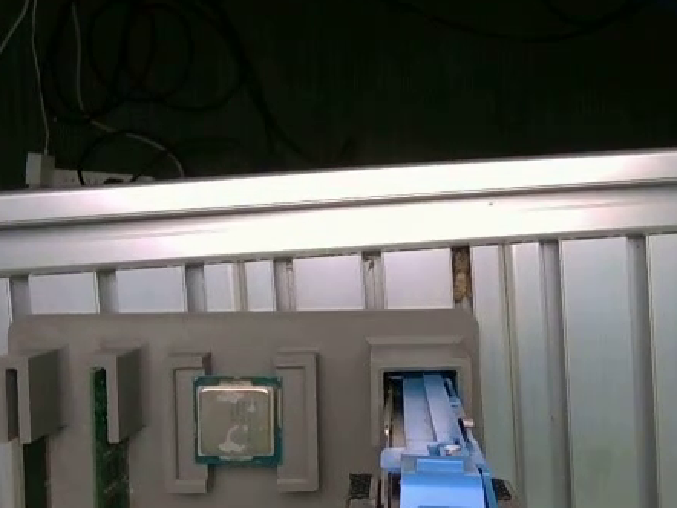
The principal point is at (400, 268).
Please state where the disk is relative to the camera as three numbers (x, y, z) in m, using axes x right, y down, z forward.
(0.009, 0.044, 0.186)
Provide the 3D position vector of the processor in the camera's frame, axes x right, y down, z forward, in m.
(-0.069, 0.064, 0.253)
